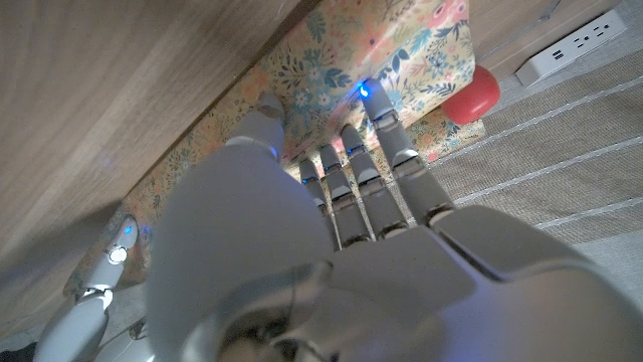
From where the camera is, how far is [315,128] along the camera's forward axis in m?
0.13

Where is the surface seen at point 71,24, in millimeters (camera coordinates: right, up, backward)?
(-95, 58, -87)

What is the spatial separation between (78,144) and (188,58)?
0.09 meters

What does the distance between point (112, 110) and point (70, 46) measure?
0.130ft

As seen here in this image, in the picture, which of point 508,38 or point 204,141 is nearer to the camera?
point 204,141

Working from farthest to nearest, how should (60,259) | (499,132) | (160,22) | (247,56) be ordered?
(499,132)
(60,259)
(247,56)
(160,22)

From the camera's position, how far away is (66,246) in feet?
0.83

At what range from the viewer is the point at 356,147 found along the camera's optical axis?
0.13 meters

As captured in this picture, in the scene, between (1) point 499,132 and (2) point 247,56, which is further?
(1) point 499,132

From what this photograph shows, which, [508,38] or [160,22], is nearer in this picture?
[160,22]

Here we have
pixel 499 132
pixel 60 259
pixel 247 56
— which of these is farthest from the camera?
pixel 499 132

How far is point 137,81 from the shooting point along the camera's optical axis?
0.394 ft

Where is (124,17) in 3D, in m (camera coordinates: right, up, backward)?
(-0.079, 0.064, -0.092)

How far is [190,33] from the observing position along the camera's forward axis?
4.37 inches

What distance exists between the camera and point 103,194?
19.7 centimetres

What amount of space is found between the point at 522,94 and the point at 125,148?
2.424ft

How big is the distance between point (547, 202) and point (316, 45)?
673 mm

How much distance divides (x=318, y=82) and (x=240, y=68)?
53 mm

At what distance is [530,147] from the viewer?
524mm

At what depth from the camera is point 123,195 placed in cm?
21.2

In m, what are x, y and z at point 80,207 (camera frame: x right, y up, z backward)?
(-0.211, -0.017, -0.200)

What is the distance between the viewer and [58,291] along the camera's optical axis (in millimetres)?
395

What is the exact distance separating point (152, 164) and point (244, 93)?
0.373ft
